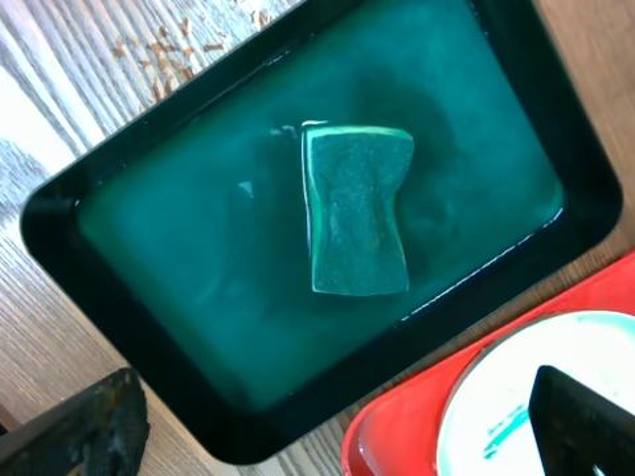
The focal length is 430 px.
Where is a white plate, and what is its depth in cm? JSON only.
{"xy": [607, 348], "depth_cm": 29.1}
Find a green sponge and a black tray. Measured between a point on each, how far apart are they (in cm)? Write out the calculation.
Green sponge: pixel (357, 156), depth: about 22.5 cm
Black tray: pixel (242, 435), depth: about 27.2 cm
Gap across the image: about 18.3 cm
Depth gap = 27.2 - 22.5 = 4.7 cm
Distance = sqrt(gap across the image^2 + depth gap^2) = sqrt(18.3^2 + 4.7^2) = 18.9 cm
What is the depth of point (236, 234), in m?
0.254
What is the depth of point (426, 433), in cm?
29.5
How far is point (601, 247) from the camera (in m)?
0.282
